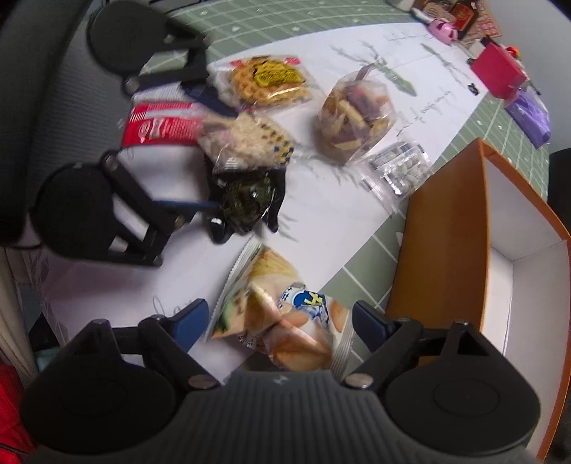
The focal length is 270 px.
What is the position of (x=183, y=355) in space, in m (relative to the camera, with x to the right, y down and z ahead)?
(-0.027, 0.032, 0.066)

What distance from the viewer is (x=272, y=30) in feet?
1.119

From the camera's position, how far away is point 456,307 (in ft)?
0.450

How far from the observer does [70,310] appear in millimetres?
173

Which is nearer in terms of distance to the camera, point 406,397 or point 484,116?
point 406,397

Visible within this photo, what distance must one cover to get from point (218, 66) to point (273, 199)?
220 mm

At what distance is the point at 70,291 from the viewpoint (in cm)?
17.8

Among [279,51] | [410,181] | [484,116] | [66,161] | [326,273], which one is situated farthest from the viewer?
[484,116]

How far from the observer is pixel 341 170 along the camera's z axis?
0.870 feet

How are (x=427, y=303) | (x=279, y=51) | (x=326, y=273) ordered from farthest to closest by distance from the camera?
(x=279, y=51)
(x=326, y=273)
(x=427, y=303)

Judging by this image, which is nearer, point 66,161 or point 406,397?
point 406,397

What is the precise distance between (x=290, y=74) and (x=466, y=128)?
326 millimetres

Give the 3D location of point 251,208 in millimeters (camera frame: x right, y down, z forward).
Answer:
(-24, -25, 206)

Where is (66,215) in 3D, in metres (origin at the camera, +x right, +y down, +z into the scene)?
(-0.091, -0.011, 0.086)

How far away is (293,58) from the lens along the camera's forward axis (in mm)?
280

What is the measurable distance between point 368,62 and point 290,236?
1.119 feet

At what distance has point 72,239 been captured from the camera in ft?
0.298

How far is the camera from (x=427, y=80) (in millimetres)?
381

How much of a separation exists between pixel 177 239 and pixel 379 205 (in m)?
0.196

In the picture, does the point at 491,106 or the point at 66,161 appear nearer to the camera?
the point at 66,161

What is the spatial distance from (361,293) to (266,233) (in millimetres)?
98

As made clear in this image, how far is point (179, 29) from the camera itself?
0.102 m

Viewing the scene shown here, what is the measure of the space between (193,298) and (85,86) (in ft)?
0.549
